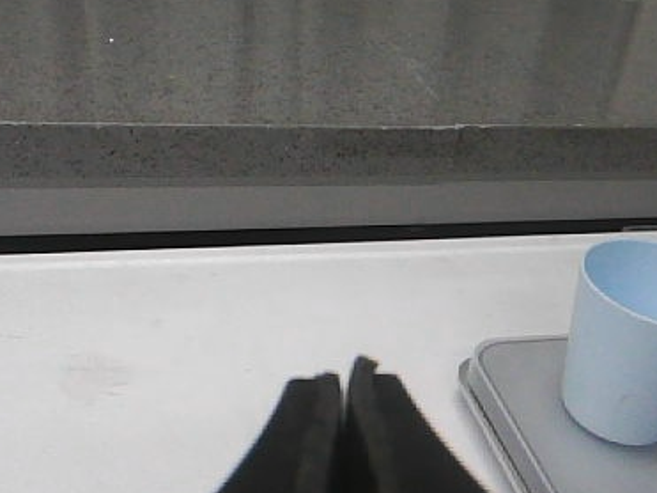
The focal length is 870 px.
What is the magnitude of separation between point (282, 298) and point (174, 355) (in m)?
0.091

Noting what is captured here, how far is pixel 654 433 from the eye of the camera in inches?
16.87

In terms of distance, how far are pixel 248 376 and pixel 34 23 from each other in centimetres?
36.6

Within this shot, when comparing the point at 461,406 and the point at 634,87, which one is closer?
the point at 461,406

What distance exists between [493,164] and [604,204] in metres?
0.128

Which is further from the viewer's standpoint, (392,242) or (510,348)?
(392,242)

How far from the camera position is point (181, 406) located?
0.479 m

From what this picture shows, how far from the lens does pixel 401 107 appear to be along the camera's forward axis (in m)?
0.632

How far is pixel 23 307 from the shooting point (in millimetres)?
538

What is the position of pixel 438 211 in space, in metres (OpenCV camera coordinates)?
(0.084, -0.027, 0.664)

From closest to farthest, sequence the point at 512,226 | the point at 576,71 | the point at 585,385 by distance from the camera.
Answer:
the point at 585,385 < the point at 512,226 < the point at 576,71

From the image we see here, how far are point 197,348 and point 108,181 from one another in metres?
0.133

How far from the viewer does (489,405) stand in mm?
465

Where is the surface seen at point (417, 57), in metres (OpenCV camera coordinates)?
(0.075, -0.160, 0.733)

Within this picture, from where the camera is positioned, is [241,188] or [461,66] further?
[461,66]

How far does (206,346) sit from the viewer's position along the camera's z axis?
0.525 m

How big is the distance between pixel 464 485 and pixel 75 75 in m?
0.577

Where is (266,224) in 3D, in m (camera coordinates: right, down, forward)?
(-0.045, -0.016, 0.632)

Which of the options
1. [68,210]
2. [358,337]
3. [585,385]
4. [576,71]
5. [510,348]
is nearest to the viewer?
[585,385]

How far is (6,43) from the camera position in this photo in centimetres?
65.2

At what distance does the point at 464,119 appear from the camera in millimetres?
622

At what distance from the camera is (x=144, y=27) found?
2.366 ft

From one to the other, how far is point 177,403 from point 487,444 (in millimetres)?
171
